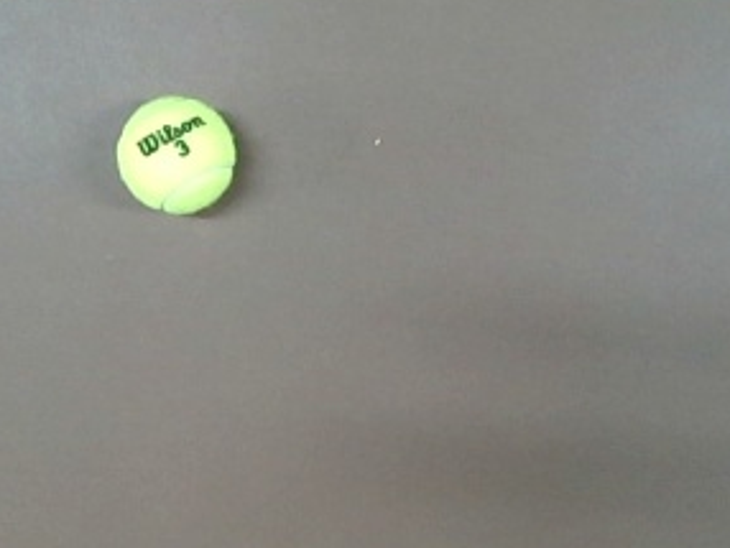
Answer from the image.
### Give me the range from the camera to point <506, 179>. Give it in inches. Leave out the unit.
25.0

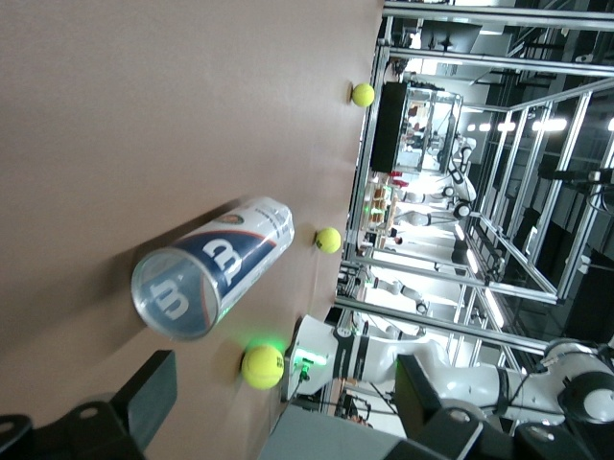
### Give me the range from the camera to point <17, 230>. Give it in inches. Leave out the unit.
7.5

